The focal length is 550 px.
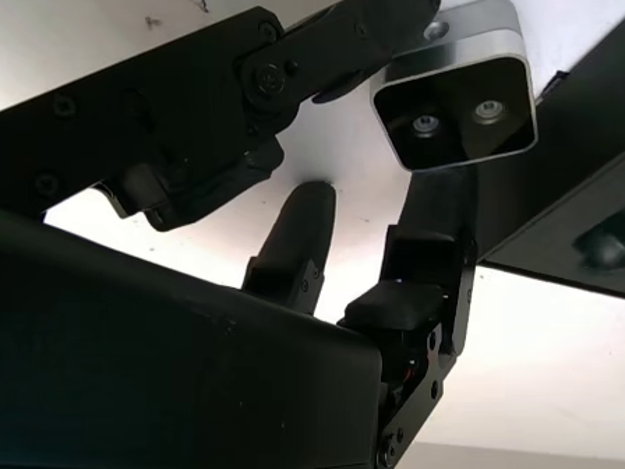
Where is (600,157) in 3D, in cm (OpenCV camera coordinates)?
(7.7, -2.1, 14.2)

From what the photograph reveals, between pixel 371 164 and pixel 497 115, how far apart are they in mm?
65

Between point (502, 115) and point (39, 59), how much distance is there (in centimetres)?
14.1

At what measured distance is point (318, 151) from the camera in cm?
20.3

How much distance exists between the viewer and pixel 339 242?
0.865 feet

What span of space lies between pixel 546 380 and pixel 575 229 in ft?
1.13

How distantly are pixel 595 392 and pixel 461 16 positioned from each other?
1.535 ft

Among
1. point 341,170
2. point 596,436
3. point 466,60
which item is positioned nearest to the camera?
point 466,60

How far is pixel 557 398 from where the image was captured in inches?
20.89

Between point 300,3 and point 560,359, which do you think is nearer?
point 300,3

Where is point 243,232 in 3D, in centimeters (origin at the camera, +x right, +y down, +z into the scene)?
(-3.2, -0.1, 25.9)

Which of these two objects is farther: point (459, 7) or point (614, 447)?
point (614, 447)

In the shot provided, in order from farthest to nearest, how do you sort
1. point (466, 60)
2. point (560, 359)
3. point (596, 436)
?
point (596, 436)
point (560, 359)
point (466, 60)

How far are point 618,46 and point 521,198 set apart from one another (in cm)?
5.2

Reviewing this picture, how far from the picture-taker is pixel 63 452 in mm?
56

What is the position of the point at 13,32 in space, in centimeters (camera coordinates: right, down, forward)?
(-8.8, -6.0, 16.1)

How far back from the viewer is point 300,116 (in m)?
0.19

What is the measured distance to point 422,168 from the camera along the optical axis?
16.9cm

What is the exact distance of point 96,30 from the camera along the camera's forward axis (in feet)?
0.52

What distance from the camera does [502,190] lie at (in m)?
0.18

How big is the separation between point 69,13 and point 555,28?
13.8cm

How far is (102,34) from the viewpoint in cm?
16.0

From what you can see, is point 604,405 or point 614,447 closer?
point 604,405
